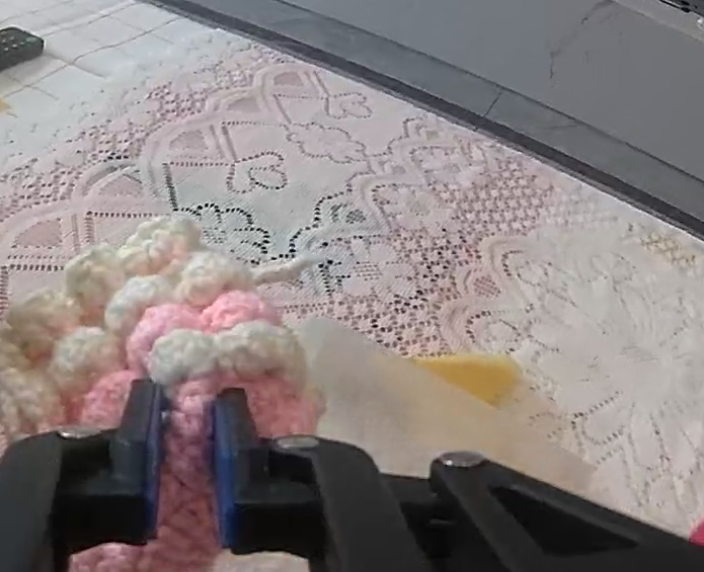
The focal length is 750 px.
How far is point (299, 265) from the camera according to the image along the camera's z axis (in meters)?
0.413

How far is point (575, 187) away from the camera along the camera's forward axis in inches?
22.23

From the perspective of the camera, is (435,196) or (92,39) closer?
(435,196)

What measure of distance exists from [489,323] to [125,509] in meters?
0.347

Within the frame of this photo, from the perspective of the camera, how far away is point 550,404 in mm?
381

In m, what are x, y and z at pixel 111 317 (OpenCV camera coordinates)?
(-0.048, 0.007, 0.148)

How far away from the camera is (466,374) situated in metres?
0.359

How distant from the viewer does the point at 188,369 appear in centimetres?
13.2

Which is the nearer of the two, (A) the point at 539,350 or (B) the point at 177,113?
(A) the point at 539,350

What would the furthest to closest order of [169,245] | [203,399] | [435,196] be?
[435,196] → [169,245] → [203,399]

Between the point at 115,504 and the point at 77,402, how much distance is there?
5.9 cm

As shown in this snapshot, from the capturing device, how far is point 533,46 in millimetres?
1593

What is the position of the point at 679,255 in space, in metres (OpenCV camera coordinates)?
(0.244, -0.018, 0.527)

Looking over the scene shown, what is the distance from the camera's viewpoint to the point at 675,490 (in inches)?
13.95

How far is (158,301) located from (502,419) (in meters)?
0.194

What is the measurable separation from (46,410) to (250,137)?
0.381m

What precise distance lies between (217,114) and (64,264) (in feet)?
0.612

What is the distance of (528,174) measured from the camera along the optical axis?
1.832 ft

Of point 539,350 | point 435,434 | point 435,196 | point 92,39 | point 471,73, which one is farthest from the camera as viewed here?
point 471,73

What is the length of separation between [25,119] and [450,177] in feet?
0.955

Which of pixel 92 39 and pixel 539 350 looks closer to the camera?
pixel 539 350

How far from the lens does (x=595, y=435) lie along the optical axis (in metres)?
0.372

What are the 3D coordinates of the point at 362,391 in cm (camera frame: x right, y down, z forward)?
(0.5, 4.1, 29.5)
